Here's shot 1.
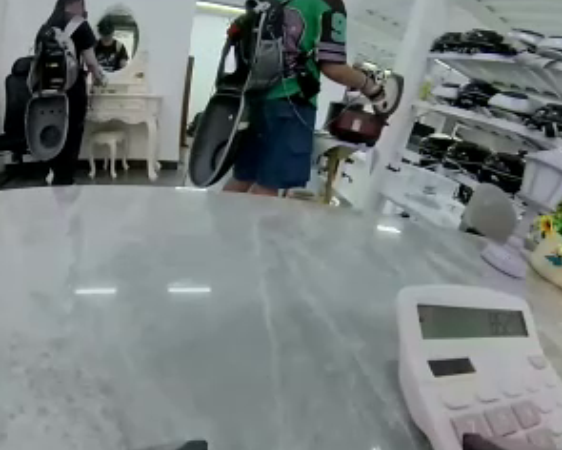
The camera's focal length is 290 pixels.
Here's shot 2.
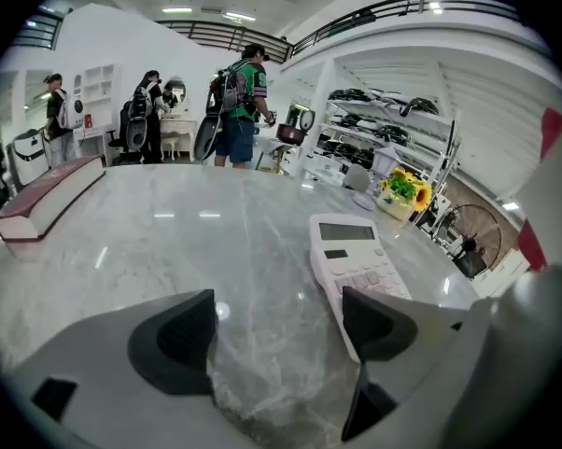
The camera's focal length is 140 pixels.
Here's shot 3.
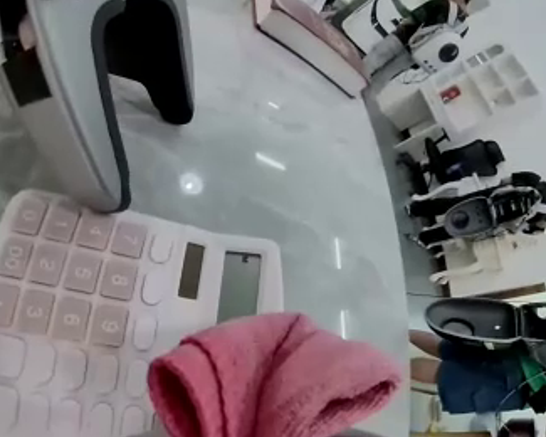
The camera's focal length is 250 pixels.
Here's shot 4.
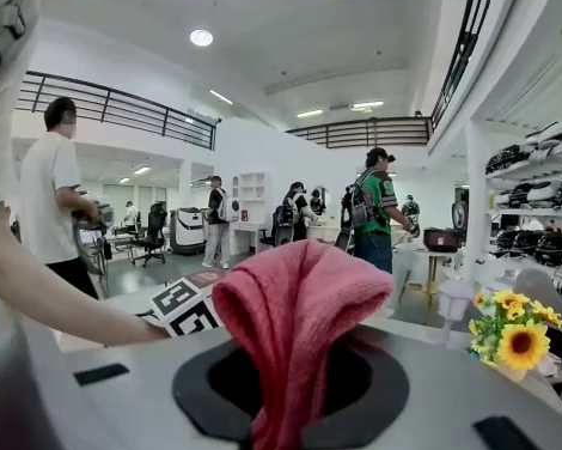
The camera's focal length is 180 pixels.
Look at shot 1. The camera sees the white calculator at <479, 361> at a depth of 0.117 m.
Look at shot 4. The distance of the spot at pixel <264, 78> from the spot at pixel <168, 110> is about 3.441 m.
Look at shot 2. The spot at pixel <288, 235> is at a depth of 0.189 m.
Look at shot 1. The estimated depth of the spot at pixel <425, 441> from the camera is 0.098 m.
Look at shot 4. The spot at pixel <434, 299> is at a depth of 1.715 m.
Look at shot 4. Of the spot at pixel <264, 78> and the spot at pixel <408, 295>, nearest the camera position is the spot at pixel <408, 295>.
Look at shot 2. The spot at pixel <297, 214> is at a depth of 0.243 m.
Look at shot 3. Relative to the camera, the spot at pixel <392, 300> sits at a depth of 0.307 m.
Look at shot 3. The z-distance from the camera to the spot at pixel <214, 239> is 0.140 m.
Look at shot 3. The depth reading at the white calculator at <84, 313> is 0.090 m.
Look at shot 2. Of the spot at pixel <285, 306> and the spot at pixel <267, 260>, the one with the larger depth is the spot at pixel <267, 260>.
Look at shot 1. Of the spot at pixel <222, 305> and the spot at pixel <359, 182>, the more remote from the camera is the spot at pixel <359, 182>.
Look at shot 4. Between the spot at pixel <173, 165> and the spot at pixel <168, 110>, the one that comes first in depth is the spot at pixel <168, 110>.
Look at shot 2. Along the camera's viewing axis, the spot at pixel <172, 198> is 0.181 m out.
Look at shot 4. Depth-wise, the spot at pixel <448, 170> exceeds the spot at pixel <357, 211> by 2.498 m.
